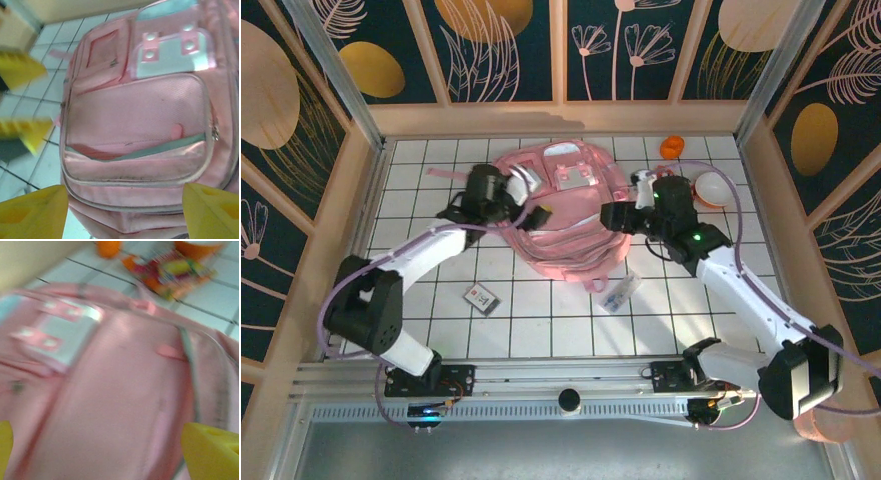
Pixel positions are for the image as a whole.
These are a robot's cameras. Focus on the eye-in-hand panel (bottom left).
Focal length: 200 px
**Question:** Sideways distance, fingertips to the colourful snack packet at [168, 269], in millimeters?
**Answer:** 146 right

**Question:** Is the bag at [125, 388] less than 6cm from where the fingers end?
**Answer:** nope

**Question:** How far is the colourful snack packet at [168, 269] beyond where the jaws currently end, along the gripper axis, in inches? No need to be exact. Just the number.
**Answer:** 14

